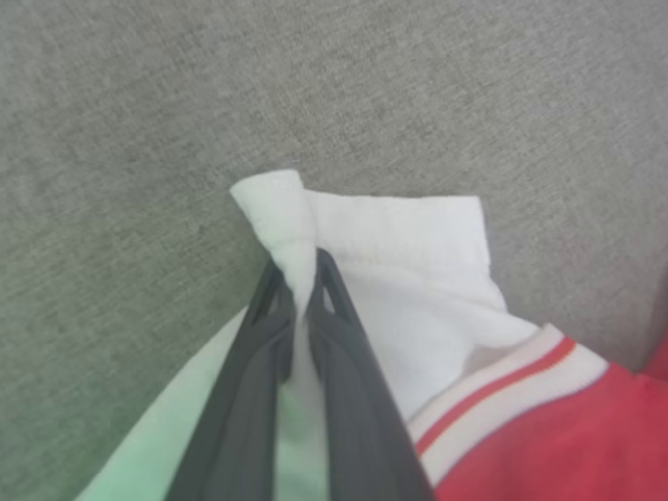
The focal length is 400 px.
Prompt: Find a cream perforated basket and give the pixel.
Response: no cream perforated basket in this image

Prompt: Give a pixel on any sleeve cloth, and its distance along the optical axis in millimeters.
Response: (399, 262), 113 mm

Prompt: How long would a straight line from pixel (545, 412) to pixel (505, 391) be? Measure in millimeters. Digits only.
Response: 13

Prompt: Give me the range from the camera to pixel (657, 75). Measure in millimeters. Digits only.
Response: 150

